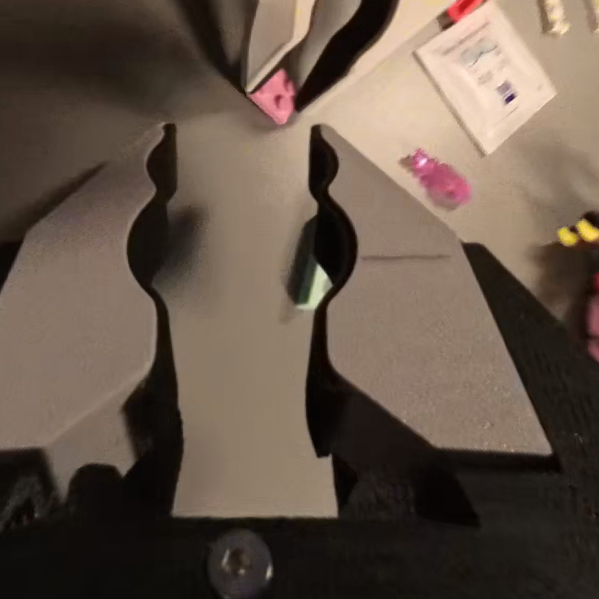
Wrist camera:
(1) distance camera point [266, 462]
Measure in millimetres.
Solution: 167 mm
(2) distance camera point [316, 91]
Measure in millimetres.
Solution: 170 mm
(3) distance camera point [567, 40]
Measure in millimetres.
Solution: 253 mm
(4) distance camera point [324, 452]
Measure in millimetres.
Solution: 159 mm
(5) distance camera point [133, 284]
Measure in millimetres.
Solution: 85 mm
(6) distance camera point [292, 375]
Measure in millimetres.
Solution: 173 mm
